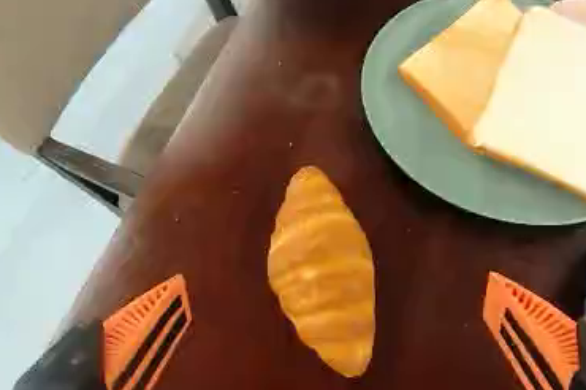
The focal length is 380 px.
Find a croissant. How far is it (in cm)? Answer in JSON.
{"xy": [319, 252], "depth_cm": 23.1}
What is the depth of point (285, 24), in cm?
38.6
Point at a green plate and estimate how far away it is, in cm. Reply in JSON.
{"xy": [471, 181], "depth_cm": 29.8}
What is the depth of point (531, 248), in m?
0.278
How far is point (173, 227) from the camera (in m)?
0.289
